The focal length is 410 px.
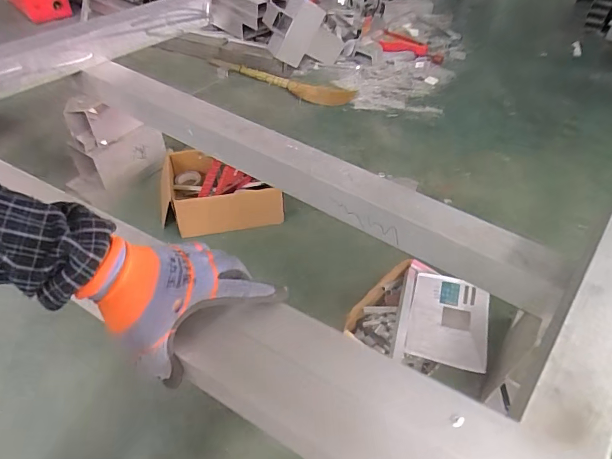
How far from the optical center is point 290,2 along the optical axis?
91.84 inches

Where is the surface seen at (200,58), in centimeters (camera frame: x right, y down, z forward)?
(-57.9, -93.5, 225.1)

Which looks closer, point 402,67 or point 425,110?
point 425,110

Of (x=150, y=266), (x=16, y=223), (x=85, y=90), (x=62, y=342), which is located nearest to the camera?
(x=16, y=223)

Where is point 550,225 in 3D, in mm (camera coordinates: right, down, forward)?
(915, -16, 1544)

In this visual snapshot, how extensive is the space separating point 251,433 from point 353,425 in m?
0.726

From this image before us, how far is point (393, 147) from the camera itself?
1851 millimetres

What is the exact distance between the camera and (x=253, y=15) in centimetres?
203.0

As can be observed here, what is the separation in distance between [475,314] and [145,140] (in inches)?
49.88

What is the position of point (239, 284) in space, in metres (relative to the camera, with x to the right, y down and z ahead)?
(-0.065, 0.054, 0.407)

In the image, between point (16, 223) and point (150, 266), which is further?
point (150, 266)

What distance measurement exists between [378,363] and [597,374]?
1.322 ft

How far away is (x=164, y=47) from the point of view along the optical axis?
7.436ft

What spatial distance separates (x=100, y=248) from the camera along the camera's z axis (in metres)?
0.341

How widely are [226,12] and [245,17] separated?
0.445 metres

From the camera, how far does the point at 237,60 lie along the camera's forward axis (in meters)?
2.234

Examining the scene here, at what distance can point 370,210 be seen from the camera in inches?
37.33

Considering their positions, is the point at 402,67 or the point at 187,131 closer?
the point at 187,131

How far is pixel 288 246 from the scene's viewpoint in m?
1.488

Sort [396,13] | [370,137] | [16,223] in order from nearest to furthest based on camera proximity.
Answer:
[16,223] < [370,137] < [396,13]

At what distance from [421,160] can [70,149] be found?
4.620 ft

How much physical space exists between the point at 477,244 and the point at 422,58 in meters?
1.760

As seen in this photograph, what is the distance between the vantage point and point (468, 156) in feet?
5.646
